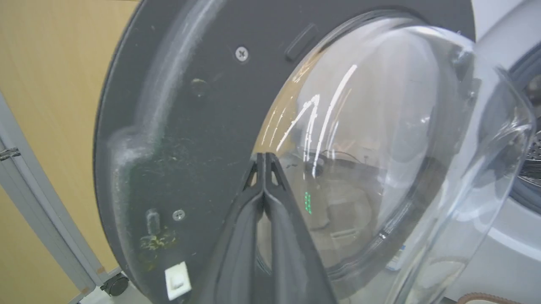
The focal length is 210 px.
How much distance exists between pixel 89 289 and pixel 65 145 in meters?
0.337

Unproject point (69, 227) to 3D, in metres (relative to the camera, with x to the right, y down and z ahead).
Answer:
(-0.374, 0.151, 0.369)

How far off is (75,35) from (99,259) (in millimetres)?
434

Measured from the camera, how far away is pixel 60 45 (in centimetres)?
30.7

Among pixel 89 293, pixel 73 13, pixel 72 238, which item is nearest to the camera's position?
pixel 73 13

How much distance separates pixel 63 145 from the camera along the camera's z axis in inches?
12.99

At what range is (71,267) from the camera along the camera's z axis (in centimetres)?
39.0

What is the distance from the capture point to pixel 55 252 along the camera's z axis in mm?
365

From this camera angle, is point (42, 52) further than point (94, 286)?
No

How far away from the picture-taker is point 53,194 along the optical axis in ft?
1.116

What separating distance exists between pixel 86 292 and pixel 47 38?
20.21 inches

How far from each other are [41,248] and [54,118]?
0.802 feet

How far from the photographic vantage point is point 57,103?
311mm

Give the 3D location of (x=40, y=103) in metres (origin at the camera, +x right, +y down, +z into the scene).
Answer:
(-0.350, -0.068, 0.297)

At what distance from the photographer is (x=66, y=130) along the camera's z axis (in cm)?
32.8

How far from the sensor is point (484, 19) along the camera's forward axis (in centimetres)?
26.7
